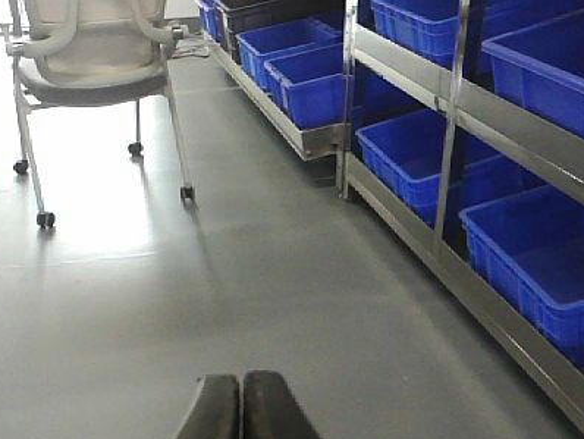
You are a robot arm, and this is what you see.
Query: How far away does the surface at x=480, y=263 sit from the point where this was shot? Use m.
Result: Approx. 1.686 m
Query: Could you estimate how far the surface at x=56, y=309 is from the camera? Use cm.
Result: Approx. 189.5 cm
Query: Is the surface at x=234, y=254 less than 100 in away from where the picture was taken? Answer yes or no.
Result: Yes
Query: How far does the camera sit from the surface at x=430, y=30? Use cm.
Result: Approx. 172.9 cm
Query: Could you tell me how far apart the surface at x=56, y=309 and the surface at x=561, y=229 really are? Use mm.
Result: Approx. 1275 mm
